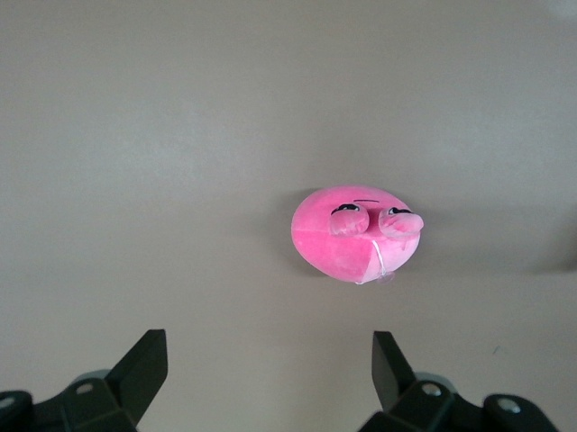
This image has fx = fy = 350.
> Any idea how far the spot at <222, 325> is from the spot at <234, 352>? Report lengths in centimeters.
5.6
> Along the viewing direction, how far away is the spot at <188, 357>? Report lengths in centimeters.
63.3
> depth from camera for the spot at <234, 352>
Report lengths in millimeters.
631
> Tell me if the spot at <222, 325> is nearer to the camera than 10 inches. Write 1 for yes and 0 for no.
0
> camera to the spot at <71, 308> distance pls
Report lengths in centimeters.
62.2
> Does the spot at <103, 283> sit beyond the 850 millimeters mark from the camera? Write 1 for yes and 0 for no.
0
